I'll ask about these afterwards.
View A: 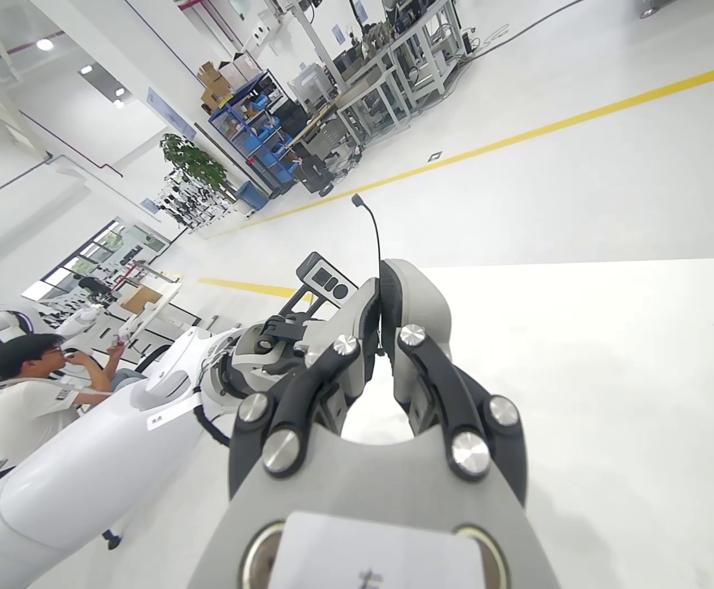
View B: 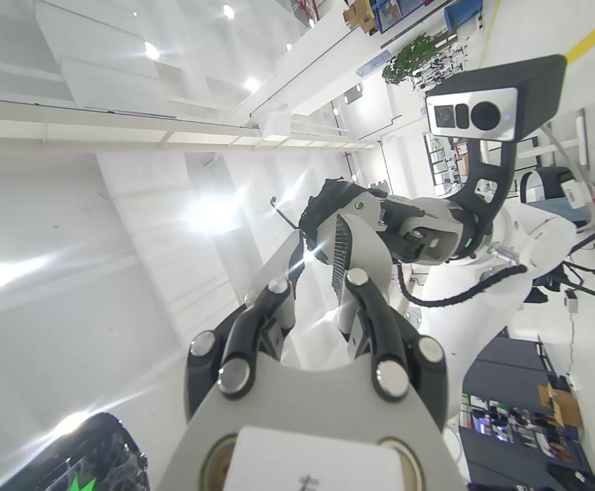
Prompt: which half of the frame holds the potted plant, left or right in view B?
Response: Right.

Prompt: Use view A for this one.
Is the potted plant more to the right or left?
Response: Left.

